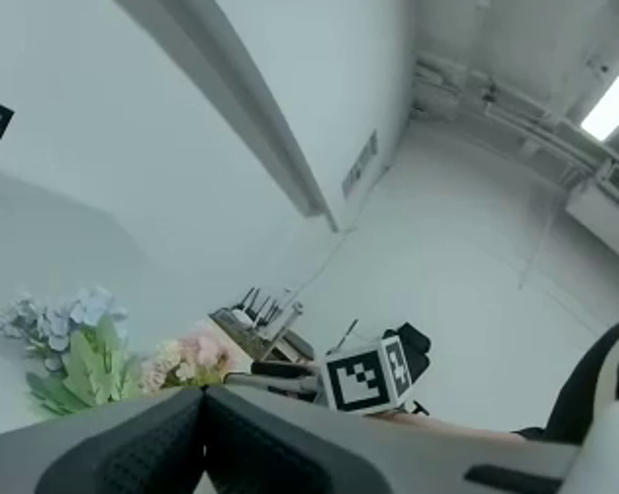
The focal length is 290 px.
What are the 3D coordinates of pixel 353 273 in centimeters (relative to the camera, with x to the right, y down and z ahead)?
(44.1, 26.0, 305.5)

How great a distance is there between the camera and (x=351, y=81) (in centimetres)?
161.8

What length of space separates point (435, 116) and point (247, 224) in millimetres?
2496

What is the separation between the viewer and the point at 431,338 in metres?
2.79

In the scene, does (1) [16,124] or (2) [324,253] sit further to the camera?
(2) [324,253]

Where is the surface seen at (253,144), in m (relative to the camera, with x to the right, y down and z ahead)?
(-0.253, -0.508, 1.400)

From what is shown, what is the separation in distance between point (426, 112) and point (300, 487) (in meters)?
3.60

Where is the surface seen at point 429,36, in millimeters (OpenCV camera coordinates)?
(1075, -1639, 2180)

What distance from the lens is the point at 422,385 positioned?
2.71 meters

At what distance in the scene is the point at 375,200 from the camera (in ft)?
10.38

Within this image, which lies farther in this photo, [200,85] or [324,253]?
[324,253]

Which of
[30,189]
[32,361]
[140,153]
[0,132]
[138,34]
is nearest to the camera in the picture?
[32,361]

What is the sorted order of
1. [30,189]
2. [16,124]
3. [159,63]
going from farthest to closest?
[159,63], [30,189], [16,124]

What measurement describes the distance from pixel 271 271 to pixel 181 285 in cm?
112.4

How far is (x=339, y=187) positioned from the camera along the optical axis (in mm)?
2361

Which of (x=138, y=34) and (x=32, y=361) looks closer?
(x=32, y=361)

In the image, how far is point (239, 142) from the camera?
1300 mm

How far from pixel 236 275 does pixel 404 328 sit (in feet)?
5.52

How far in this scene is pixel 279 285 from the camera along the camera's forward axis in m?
2.86

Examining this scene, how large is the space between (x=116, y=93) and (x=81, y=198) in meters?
0.35

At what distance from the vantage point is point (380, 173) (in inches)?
125.46

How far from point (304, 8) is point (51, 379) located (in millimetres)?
1319

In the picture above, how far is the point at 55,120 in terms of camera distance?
0.55 meters
